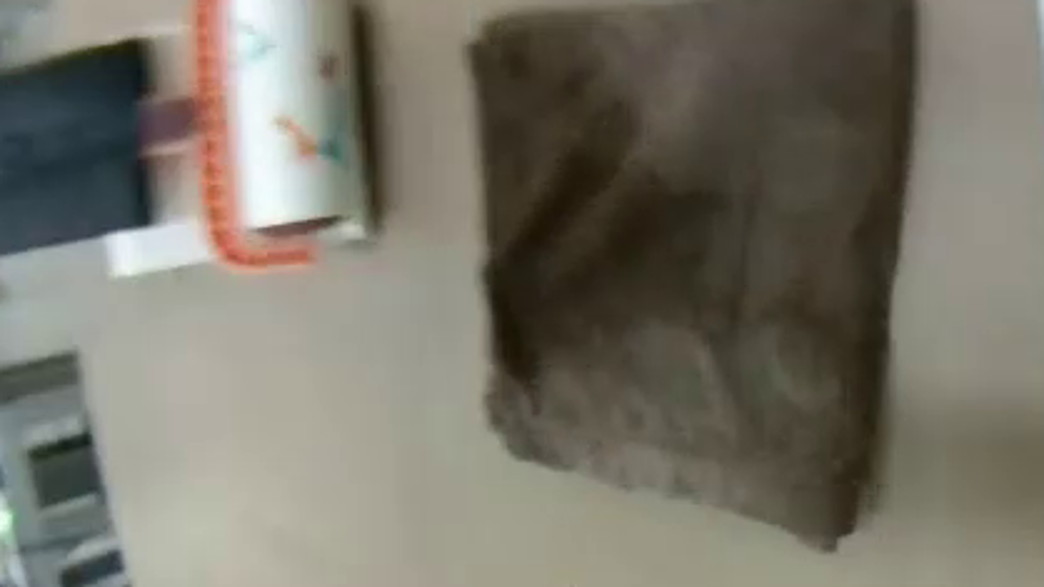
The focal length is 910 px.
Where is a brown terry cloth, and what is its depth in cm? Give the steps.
Position in the image: (698, 161)
Opposite edges: (694, 3), (694, 498)
Size in the image = 498 - 3 = 495 px
True size ≈ 15.1 cm
Depth = focal length · true size / size in the image = 910 · 15.1 / 495 = 27.8 cm
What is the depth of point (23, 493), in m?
1.58
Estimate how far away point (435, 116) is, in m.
0.35
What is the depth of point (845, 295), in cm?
24.5
